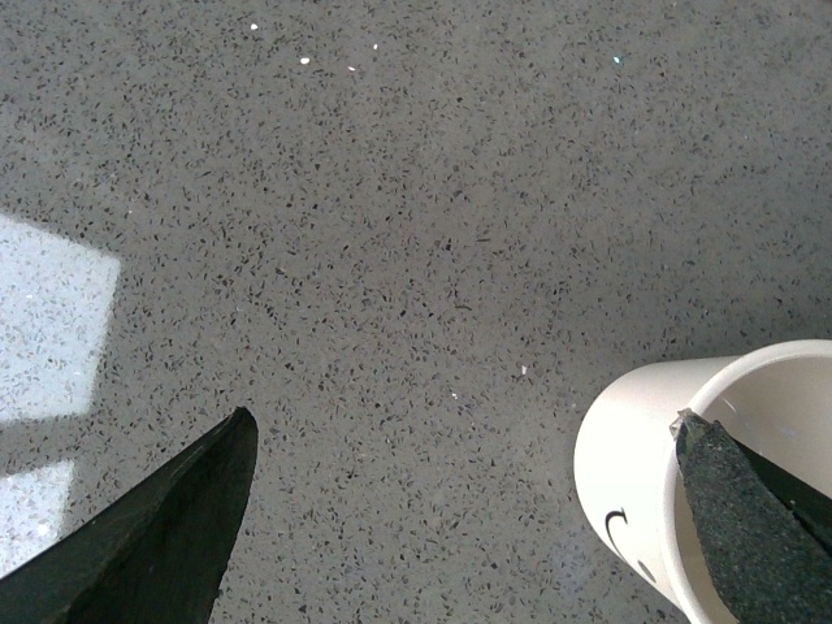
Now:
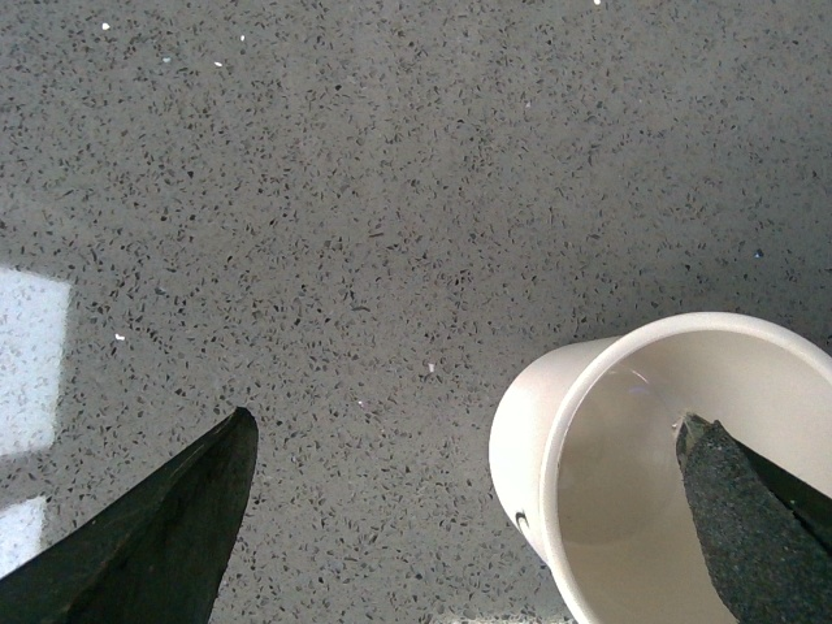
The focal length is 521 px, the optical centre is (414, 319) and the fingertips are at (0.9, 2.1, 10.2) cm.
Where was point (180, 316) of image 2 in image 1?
[295, 296]
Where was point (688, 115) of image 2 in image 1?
[792, 154]
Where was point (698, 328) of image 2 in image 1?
[809, 354]
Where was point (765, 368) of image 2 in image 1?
out of view
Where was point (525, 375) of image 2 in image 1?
[616, 386]
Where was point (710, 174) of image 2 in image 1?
[810, 214]
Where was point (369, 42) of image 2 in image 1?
[492, 60]
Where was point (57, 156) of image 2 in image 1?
[200, 139]
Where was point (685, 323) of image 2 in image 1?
[802, 347]
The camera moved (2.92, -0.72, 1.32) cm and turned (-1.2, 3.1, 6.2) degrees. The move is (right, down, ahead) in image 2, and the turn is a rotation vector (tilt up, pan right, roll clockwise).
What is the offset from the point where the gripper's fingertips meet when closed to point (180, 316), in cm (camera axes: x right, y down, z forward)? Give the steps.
In image 1: (295, 296)
Lens distortion: small
With the camera's turn undone = (295, 296) rotated by (1.2, -3.1, -6.2) degrees = (262, 299)
Disparity in x = 262 - 180 = 82 px
Pixels from centre = 262 - 414 = -152 px
Depth = (focal length * move right - pixels from centre * move ahead) / disparity = (521 * 2.92 - (-152) * 1.32) / 82 = (1521.32 - (-200.64)) / 82 = 1721.96 / 82 = 21.0 cm
Right of the camera = (x - centre x) * depth / focal length = (180 - 414) * 21.0 / 521 = -9.4 cm
Down from the camera = (y - centre y) * depth / focal length = (316 - 319) * 21.0 / 521 = -0.1 cm
From the fingertips = (right, down, depth) - fingertips = (-9.4, -0.1, 21.0) - (0.9, 2.1, 10.2) = (-10.3, -2.2, 10.8) cm
Is that point where the fingertips would close? no
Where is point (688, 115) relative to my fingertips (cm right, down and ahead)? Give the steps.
In image 1: (792, 154)
Lens distortion: small
With the camera's turn undone = (792, 154) rotated by (1.2, -3.1, -6.2) degrees = (734, 111)
Disparity in x = 734 - 688 = 46 px
Pixels from centre = 734 - 414 = 320 px
Depth = (focal length * move right - pixels from centre * move ahead) / disparity = (521 * 2.92 - 320 * 1.32) / 46 = (1521.32 - 422.4) / 46 = 1098.92 / 46 = 23.9 cm
Right of the camera: about 12.7 cm
Down from the camera: about -9.5 cm
From the fingertips = (right, down, depth) - fingertips = (12.7, -9.5, 23.9) - (0.9, 2.1, 10.2) = (11.8, -11.6, 13.7) cm
Is that point where the fingertips would close? no
